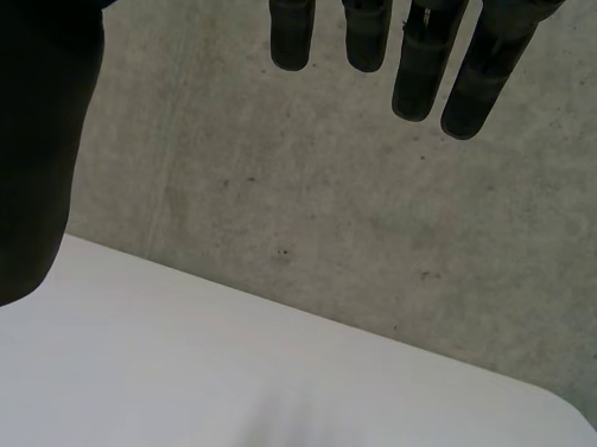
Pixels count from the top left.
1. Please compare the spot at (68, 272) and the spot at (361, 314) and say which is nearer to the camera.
The spot at (68, 272)
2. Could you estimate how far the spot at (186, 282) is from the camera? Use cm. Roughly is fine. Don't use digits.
Sixty-seven centimetres
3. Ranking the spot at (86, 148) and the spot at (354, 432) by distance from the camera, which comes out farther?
The spot at (86, 148)
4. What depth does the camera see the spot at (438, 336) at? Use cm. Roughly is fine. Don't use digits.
Sixty-eight centimetres
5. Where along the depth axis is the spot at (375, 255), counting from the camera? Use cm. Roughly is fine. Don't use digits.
Sixty-eight centimetres
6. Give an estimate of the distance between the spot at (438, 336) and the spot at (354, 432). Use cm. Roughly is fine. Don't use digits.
Thirty centimetres
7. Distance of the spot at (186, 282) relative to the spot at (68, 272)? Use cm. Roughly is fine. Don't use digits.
Sixteen centimetres
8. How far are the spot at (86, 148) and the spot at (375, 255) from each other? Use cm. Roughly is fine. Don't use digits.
Forty-seven centimetres
